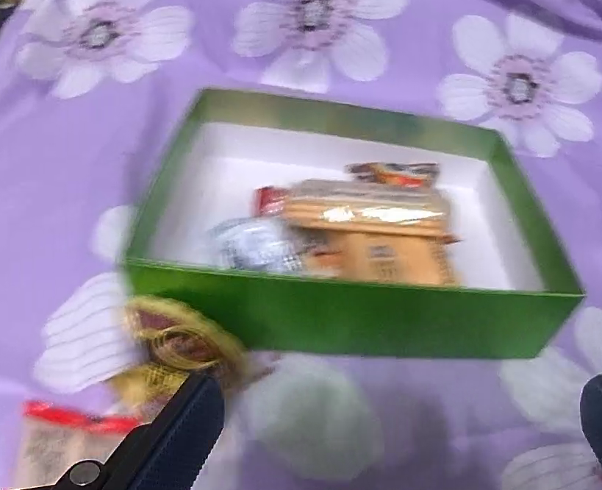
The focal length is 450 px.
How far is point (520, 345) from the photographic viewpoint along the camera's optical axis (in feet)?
0.867

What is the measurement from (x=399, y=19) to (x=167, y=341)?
49.0 centimetres

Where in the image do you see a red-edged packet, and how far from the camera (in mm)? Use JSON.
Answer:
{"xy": [63, 445], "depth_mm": 198}

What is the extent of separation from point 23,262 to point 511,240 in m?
0.376

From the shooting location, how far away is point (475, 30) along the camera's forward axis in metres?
0.519

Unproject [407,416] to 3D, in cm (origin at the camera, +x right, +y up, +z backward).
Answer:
(5.9, -10.0, -24.4)

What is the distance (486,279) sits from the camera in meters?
0.331

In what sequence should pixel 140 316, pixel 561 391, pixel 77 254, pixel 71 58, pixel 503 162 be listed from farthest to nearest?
1. pixel 71 58
2. pixel 503 162
3. pixel 77 254
4. pixel 561 391
5. pixel 140 316

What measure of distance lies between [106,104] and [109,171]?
5.31 inches

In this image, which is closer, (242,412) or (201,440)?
(201,440)

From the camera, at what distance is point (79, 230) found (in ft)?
1.019

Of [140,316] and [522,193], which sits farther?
[522,193]

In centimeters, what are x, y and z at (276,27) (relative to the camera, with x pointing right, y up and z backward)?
(-4.1, 26.8, -52.1)

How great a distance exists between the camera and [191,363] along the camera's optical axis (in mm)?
207

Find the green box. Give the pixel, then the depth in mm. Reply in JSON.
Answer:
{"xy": [409, 320], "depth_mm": 244}

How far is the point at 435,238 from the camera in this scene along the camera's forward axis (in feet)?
0.869

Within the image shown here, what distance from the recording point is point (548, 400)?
251 millimetres

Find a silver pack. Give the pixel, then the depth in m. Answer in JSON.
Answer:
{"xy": [254, 246], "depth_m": 0.267}

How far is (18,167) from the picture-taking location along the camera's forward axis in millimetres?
356

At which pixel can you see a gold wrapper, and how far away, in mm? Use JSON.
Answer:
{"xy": [181, 342], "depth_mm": 213}

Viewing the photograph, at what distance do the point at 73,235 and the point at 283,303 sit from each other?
18.1cm
